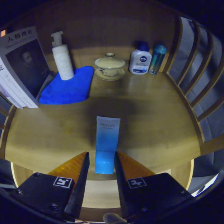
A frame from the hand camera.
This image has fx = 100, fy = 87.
For this image, is the camera closer to the saucer at (110, 78) or not, when compared with the wooden countertop at (151, 124)?
no

For this image, determine the depth of the spot at (122, 79). Report lengths in mm. No need to be exact. Digits only.
288

which is deeper the teal bottle at (158, 58) or the white pump bottle at (62, 58)
teal bottle

what depth is the blue cloth at (70, 85) at
Report lengths in mm. No need to be exact. Digits only.
243

How far from the camera would you say the spot at (99, 62) is? Report lengths in mm. No need to be exact. Digits only.
234

If I'm looking through this camera, how far away is the spot at (59, 49)? Report lengths in mm. No need to be exact. Digits only.
176

Which is farther away in this picture, the spot at (56, 90) or the spot at (140, 64)?
spot at (140, 64)

Need the farther of the spot at (59, 137) and the spot at (174, 107) from the camera.
spot at (174, 107)

